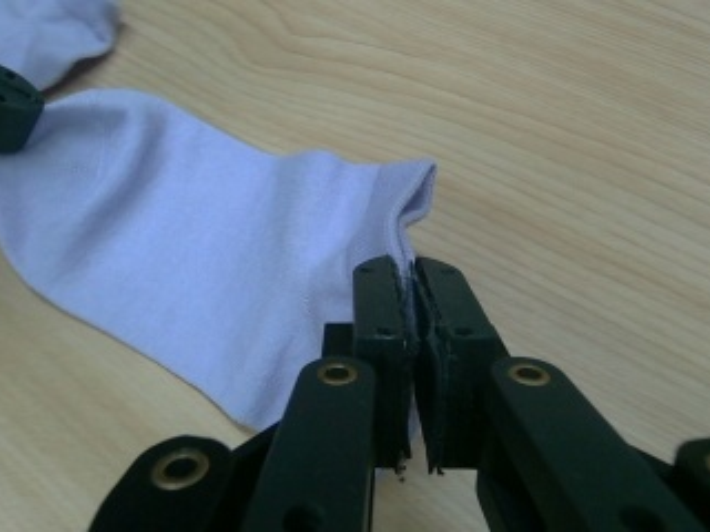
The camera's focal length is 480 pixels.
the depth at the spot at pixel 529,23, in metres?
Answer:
about 0.214 m
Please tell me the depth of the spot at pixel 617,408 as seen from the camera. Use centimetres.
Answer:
about 13.8 cm
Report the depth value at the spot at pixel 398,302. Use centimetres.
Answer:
about 9.1 cm
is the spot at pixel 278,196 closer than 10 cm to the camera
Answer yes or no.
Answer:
no
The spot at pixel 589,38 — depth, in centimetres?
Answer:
about 20.7 cm
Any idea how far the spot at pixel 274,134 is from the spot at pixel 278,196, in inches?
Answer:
about 1.6 in
